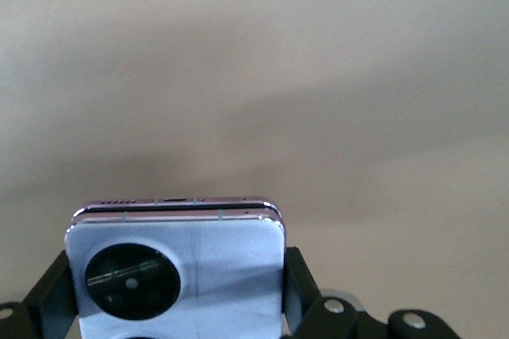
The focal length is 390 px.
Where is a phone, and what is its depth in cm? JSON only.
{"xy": [178, 276], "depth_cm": 13.0}
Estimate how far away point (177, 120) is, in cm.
24.6
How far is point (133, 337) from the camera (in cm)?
13.9
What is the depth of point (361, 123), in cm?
24.0
